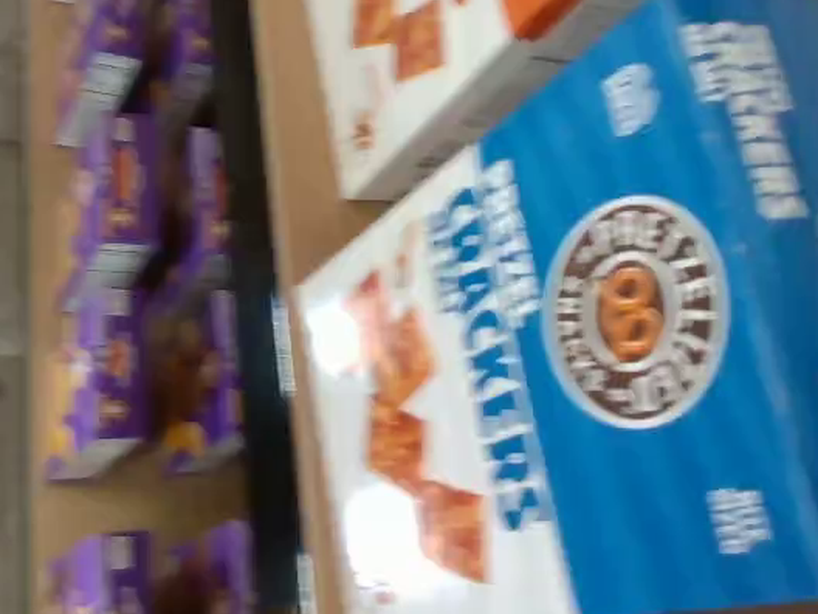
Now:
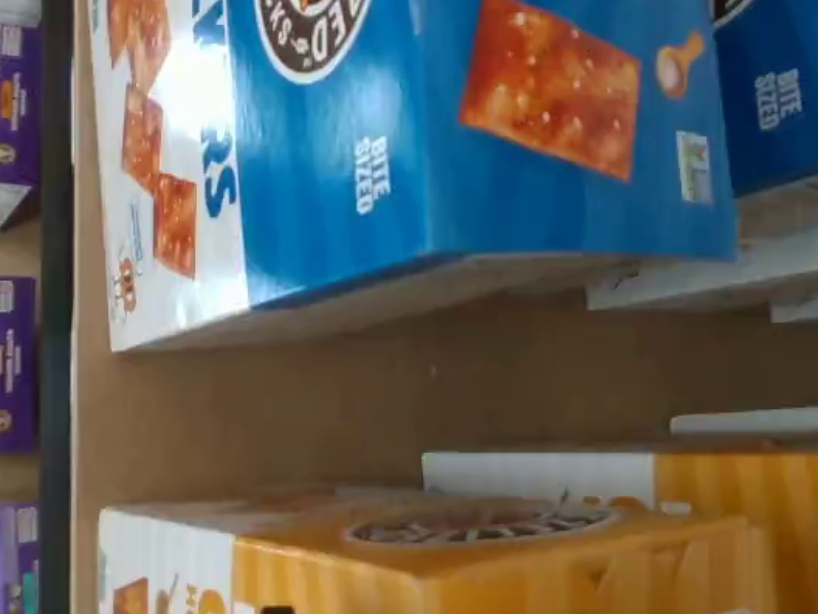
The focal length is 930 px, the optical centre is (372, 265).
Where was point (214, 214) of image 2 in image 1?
[513, 528]
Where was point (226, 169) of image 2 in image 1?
[528, 490]
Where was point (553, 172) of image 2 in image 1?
out of view
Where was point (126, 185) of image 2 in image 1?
[370, 483]
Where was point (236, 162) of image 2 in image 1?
[547, 486]
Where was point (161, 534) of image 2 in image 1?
out of view
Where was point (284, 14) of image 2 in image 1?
[591, 366]
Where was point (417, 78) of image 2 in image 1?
[787, 448]
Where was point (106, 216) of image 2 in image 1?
[339, 508]
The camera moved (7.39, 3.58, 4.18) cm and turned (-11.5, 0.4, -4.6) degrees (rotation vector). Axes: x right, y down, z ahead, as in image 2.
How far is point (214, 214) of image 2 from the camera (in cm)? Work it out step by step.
Same point in image 1: (513, 528)
Lens distortion: small
With the camera's turn undone = (513, 528) rotated by (11.5, -0.4, 4.6) degrees = (488, 344)
Shift in x = 488 − 214 = 274 px
Pixels from centre = 488 − 372 = 116 px
Depth = (focal length × move right − pixels from centre × move ahead) ÷ shift = (930 × 7.39 − 116 × 4.18) ÷ 274 = (6872.7 − 484.88) ÷ 274 = 6387.82 ÷ 274 = 23.3 cm
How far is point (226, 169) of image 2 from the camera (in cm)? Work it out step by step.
Same point in image 1: (528, 490)
Lens distortion: small
With the camera's turn undone = (528, 490) rotated by (11.5, -0.4, 4.6) degrees = (506, 310)
Shift in x = 506 − 226 = 280 px
Pixels from centre = 506 − 372 = 134 px
Depth = (focal length × move right − pixels from centre × move ahead) ÷ shift = (930 × 7.39 − 134 × 4.18) ÷ 280 = (6872.7 − 560.12) ÷ 280 = 6312.58 ÷ 280 = 22.5 cm
